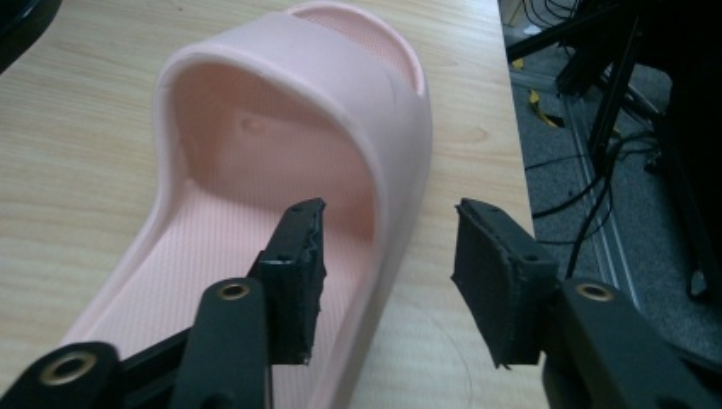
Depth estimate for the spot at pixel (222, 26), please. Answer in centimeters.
24 cm
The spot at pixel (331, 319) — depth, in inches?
5 in
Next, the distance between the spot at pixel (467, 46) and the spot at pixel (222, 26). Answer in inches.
7 in
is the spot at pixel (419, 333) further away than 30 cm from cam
no
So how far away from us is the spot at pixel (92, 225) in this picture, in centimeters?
16 cm
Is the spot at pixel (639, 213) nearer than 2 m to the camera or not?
yes
